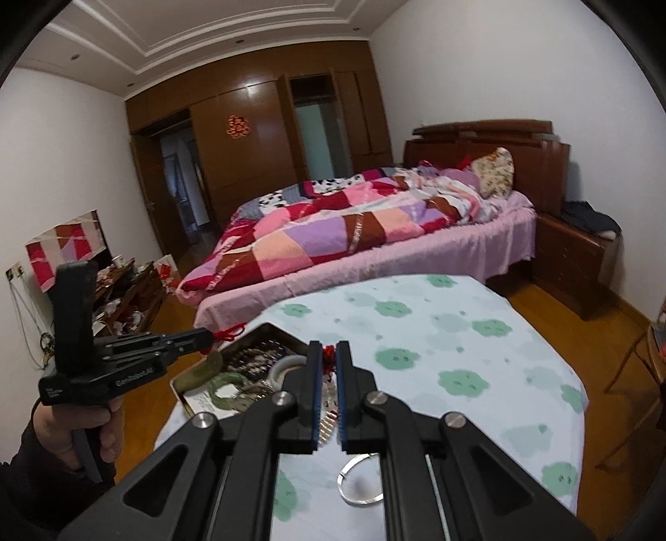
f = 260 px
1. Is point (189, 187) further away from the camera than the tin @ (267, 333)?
Yes
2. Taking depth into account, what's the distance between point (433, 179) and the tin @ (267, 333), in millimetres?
1541 mm
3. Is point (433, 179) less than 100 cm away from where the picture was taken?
No
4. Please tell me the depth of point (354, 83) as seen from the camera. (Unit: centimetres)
269.9 cm
